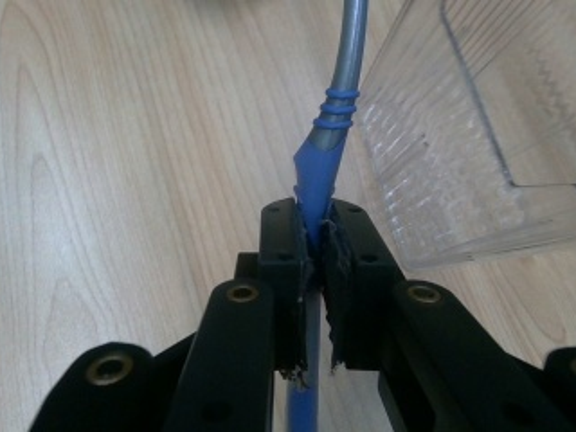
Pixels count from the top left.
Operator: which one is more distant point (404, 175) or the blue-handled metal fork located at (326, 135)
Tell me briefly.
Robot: It's point (404, 175).
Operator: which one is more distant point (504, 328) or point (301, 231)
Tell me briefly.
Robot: It's point (504, 328).
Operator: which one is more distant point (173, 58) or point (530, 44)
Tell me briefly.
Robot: It's point (530, 44).
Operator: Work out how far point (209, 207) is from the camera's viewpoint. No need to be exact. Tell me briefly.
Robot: Estimated at 7 inches.
